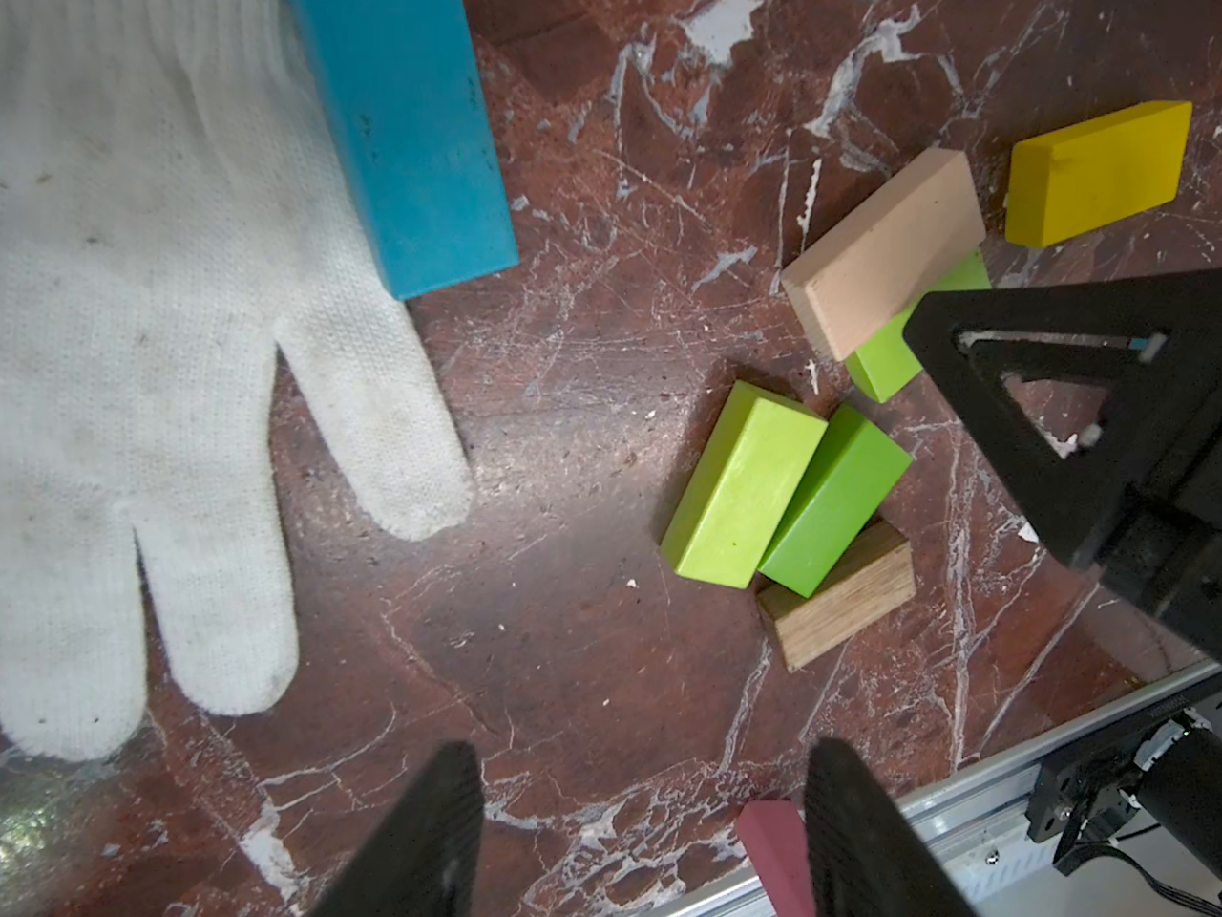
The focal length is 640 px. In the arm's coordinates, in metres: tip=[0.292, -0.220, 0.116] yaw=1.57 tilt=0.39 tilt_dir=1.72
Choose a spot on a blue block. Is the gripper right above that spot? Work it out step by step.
Blue block: at (376, 0)
Where the gripper would land: (505, 456)
Error right in the image ≈ -0.018 m
Error up in the image ≈ 0.102 m
Image right, in the arm's axes = (cos(yaw), sin(yaw)) = (cos(1.57), sin(1.57)) = (0.001, 1.000)
Image up, in the arm's axes = (-sin(yaw), cos(yaw)) = (-1.000, 0.001)
Move = error right · image right + error up · image up = -0.018 · (0.001, 1.000) + 0.102 · (-1.000, 0.001) = (-0.102, -0.018) m
New position = tip + move = (0.292, -0.220) + (-0.102, -0.018) = (0.190, -0.238) m
Distance to move = √((-0.102)² + (-0.018)²) = 0.104 m
Lined up (within 0.02 m)? 0.104 ≥ 0.02, so no
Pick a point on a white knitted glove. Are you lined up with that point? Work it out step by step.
White knitted glove: at (46, 223)
Where the gripper would land: (505, 456)
Error right in the image ≈ -0.083 m
Error up in the image ≈ 0.066 m
Image right, in the arm's axes = (cos(yaw), sin(yaw)) = (cos(1.57), sin(1.57)) = (0.001, 1.000)
Image up, in the arm's axes = (-sin(yaw), cos(yaw)) = (-1.000, 0.001)
Move = error right · image right + error up · image up = -0.083 · (0.001, 1.000) + 0.066 · (-1.000, 0.001) = (-0.066, -0.083) m
New position = tip + move = (0.292, -0.220) + (-0.066, -0.083) = (0.226, -0.303) m
Distance to move = √((-0.066)² + (-0.083)²) = 0.106 m
Lined up (within 0.02 m)? 0.106 ≥ 0.02, so no
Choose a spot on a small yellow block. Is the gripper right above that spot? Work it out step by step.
Small yellow block: at (1096, 171)
Where the gripper would land: (505, 456)
Error right in the image ≈ 0.190 m
Error up in the image ≈ 0.067 m
Image right, in the arm's axes = (cos(yaw), sin(yaw)) = (cos(1.57), sin(1.57)) = (0.001, 1.000)
Image up, in the arm's axes = (-sin(yaw), cos(yaw)) = (-1.000, 0.001)
Move = error right · image right + error up · image up = 0.190 · (0.001, 1.000) + 0.067 · (-1.000, 0.001) = (-0.067, 0.190) m
New position = tip + move = (0.292, -0.220) + (-0.067, 0.190) = (0.225, -0.030) m
Distance to move = √((-0.067)² + 0.190²) = 0.201 m
Lined up (within 0.02 m)? 0.201 ≥ 0.02, so no
